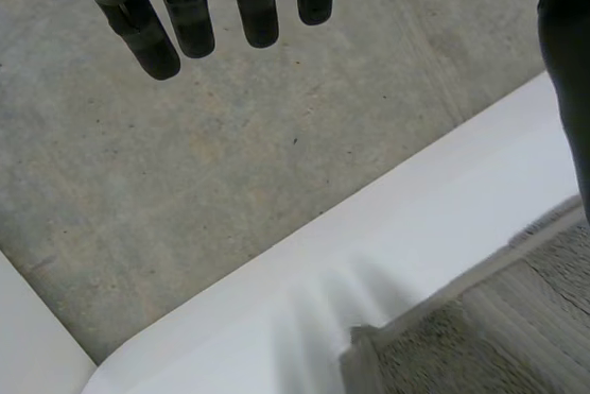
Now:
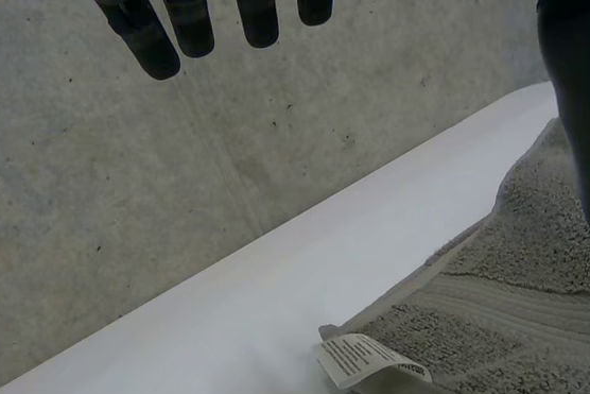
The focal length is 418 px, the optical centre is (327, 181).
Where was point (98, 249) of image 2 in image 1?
[294, 141]
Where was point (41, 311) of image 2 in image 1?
[249, 206]
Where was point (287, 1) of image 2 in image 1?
out of view
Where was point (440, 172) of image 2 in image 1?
out of view
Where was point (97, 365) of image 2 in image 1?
[324, 251]
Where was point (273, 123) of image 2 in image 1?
out of view
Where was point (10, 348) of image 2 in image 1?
[226, 241]
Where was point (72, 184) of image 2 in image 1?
[264, 71]
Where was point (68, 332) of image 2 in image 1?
[275, 228]
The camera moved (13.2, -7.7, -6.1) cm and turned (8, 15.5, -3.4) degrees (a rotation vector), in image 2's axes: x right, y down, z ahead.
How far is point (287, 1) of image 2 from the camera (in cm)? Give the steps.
Match in image 1: out of view, so can't triangulate
Depth ≈ 67.8 cm
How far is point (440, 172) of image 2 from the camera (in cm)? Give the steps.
Match in image 1: out of view, so can't triangulate
Depth ≈ 57.0 cm
